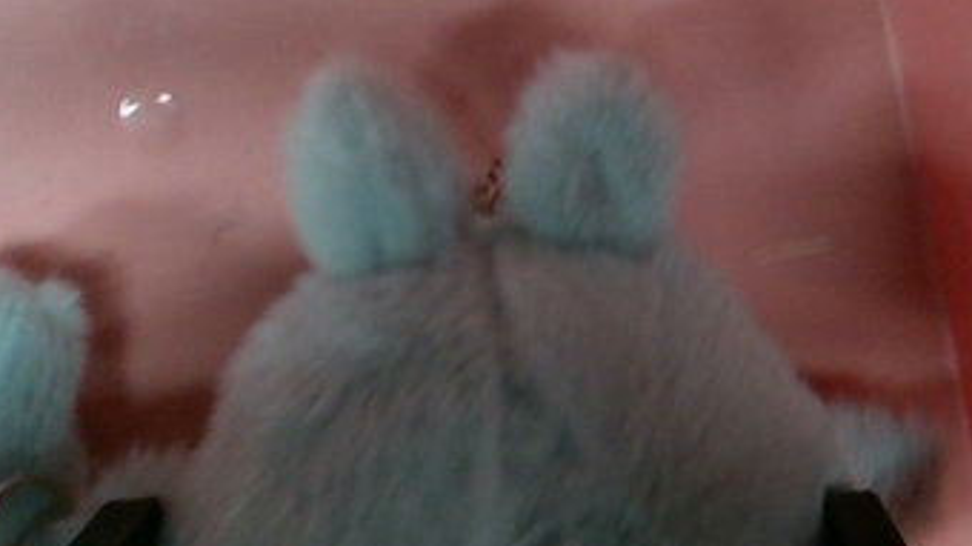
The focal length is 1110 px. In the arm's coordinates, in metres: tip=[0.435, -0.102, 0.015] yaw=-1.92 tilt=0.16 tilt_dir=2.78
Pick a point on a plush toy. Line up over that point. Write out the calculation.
Plush toy: pixel (493, 507)
Going straight down, the gripper lands at: (494, 515)
Gap right in the picture ≈ 0.002 m
Gap up in the picture ≈ 0.023 m
Picture right, in the arm's axes = (cos(yaw), sin(yaw)) = (cos(-1.92), sin(-1.92)) = (-0.342, -0.940)
Picture up, in the arm's axes = (-sin(yaw), cos(yaw)) = (0.940, -0.342)
Move = gap right × picture right + gap up × picture up = 0.002 × (-0.342, -0.940) + 0.023 × (0.940, -0.342) = (0.021, -0.010) m
New position = tip + move = (0.435, -0.102) + (0.021, -0.010) = (0.456, -0.112) m
Length of the move = √(0.021² + (-0.010)²) = 0.023 m
Already lined up (within 0.02 m)? 0.023 ≥ 0.02, so no
